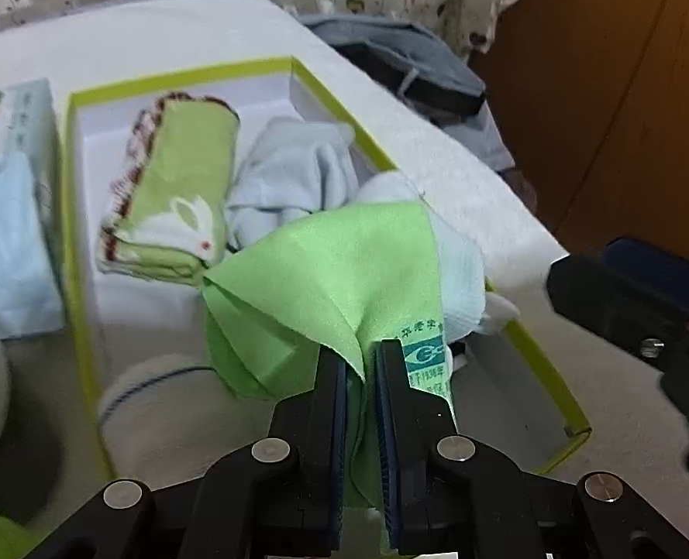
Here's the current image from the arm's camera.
[INFO] the green cloth at (x=332, y=279)/the point at (x=64, y=268) farther from lens: the point at (x=64, y=268)
[INFO] the point at (x=469, y=193) camera depth: 27.4 cm
[INFO] the point at (x=5, y=374) camera range: 11.4 cm
